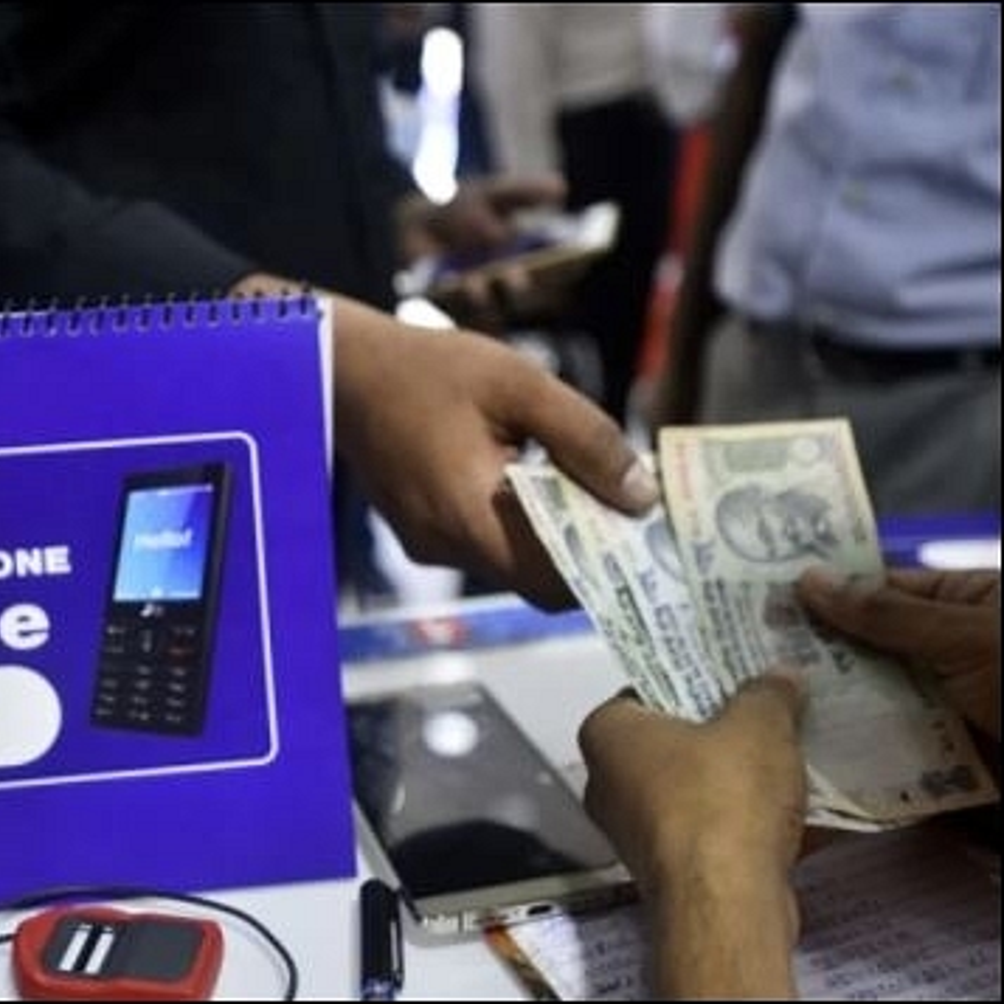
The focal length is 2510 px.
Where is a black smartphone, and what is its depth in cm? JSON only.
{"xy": [471, 811], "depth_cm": 90.7}
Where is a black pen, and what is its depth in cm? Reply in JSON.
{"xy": [381, 940], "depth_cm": 83.4}
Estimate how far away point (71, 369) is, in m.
0.839
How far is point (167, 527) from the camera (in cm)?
84.6
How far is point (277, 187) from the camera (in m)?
1.142
